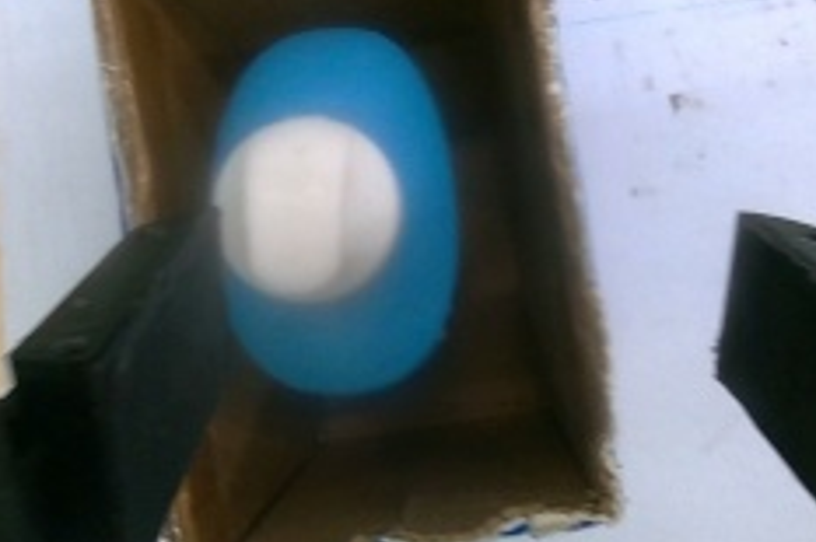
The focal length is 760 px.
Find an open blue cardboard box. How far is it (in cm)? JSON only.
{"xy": [551, 138], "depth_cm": 16.1}
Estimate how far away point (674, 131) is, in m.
0.321
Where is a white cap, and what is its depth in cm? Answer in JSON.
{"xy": [334, 208], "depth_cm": 12.2}
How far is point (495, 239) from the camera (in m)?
0.314
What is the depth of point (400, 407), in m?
0.311
